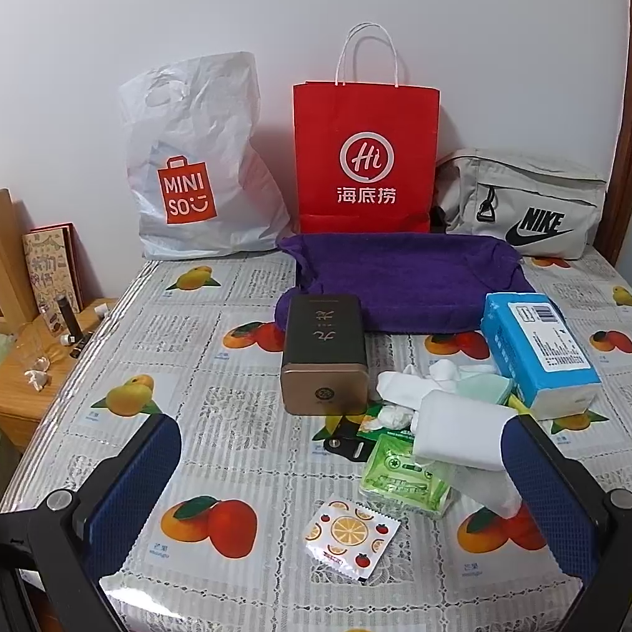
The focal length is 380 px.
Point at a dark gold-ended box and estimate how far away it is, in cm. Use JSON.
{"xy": [325, 355], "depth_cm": 35.0}
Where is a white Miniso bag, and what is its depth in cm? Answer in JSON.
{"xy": [196, 168], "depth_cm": 49.1}
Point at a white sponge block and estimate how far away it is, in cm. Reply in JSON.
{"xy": [458, 430], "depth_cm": 26.9}
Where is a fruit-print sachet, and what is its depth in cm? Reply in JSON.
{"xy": [352, 536], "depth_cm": 26.4}
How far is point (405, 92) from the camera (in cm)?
51.5
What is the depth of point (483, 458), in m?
0.264
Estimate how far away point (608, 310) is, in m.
0.525
